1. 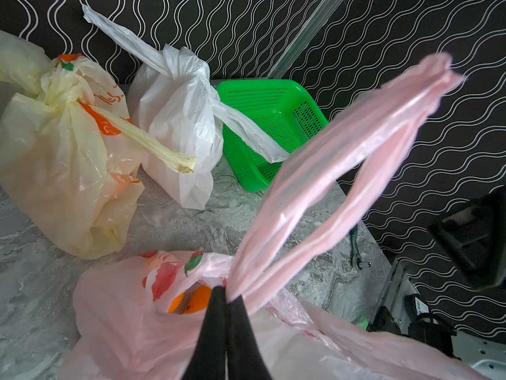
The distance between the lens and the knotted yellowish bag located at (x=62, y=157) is 7.5in.
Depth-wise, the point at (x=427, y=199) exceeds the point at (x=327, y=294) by 5.2in.
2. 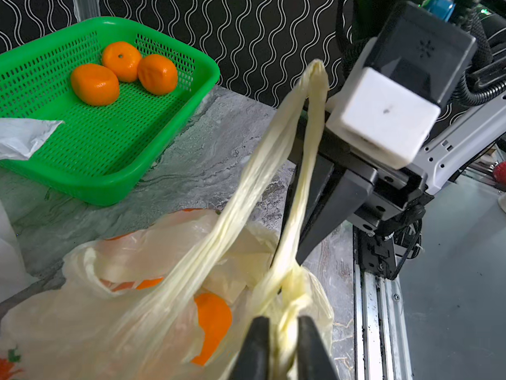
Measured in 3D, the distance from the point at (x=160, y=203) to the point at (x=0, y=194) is 8.0in.
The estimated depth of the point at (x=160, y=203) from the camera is 18.7in.
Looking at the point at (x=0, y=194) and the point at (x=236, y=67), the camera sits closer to the point at (x=0, y=194).
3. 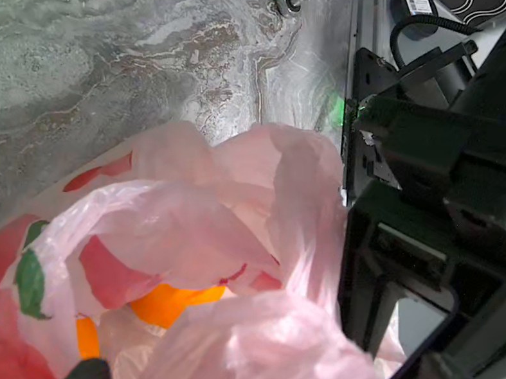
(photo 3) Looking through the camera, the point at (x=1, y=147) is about 12.3in away.
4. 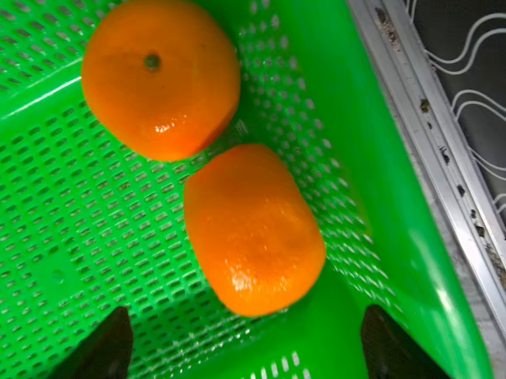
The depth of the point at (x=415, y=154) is 8.6in.
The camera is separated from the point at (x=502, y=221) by 9.2in.
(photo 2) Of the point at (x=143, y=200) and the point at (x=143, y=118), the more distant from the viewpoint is the point at (x=143, y=118).
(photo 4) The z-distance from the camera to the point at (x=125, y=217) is 7.3in.
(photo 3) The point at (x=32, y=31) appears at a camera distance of 13.4in.
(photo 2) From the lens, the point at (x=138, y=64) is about 23.3in away.
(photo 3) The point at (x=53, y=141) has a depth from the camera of 13.0in.
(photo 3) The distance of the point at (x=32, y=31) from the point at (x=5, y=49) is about 1.0in.
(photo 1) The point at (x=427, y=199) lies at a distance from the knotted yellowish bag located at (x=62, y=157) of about 32.6in.
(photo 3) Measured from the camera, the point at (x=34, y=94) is 13.0in away.
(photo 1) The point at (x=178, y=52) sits 12.8in from the camera.
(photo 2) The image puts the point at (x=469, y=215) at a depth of 24.8in.
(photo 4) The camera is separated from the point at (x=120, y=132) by 5.0in.
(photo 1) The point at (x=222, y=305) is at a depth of 3.2in.
